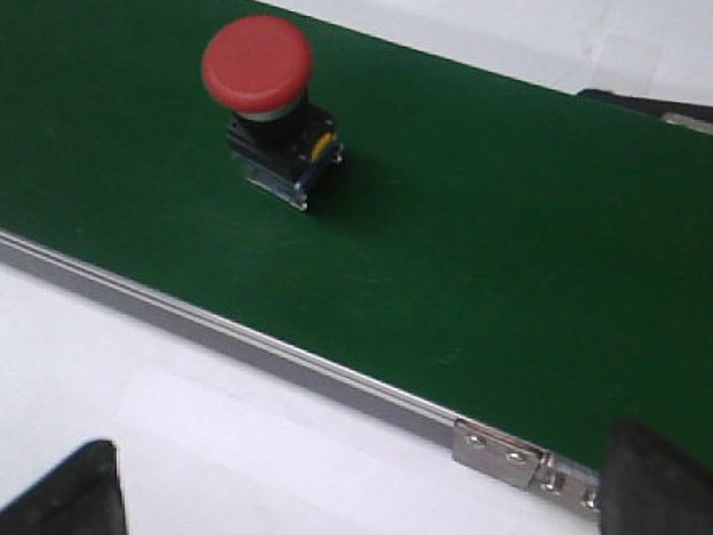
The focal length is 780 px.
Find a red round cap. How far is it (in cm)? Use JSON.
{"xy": [258, 63], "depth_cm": 25.4}
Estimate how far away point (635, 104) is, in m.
0.345
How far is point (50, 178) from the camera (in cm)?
34.2
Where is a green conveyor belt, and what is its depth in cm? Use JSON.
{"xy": [553, 264], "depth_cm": 30.4}
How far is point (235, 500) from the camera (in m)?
0.353
